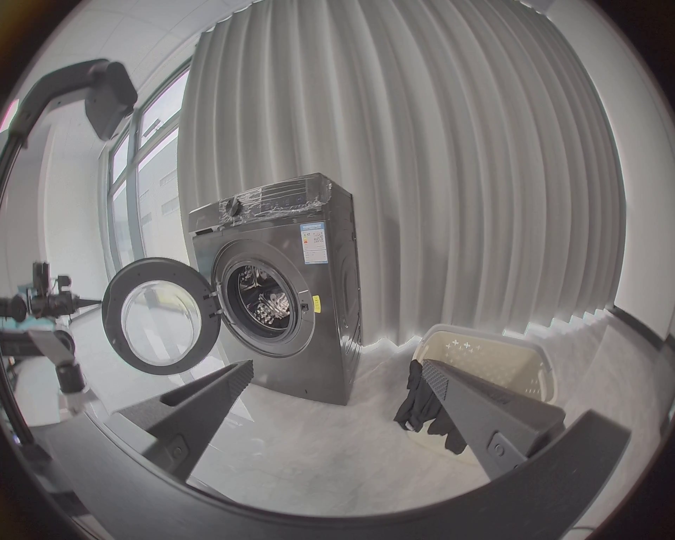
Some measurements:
the surface at 455,179 to the surface at 442,183 dist - 6.6 centimetres
the surface at 489,176 depth estimate - 63.6 centimetres
the surface at 321,377/the surface at 236,114 closer to camera - the surface at 321,377
depth at the surface at 455,179 - 69.6 centimetres
the surface at 365,205 distance from viewpoint - 83.0 centimetres
range the surface at 321,377 to the surface at 236,114 - 144.7 centimetres
